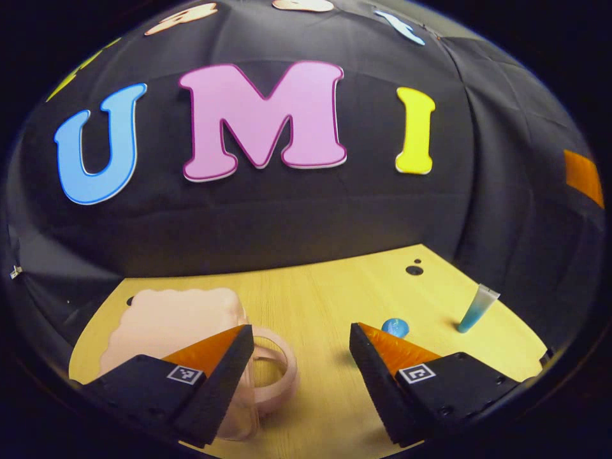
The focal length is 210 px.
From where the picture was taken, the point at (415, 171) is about 511 millimeters away.
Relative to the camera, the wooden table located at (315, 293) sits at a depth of 499 millimeters.
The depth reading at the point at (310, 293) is 503 millimeters.
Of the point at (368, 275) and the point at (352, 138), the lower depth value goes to the point at (352, 138).
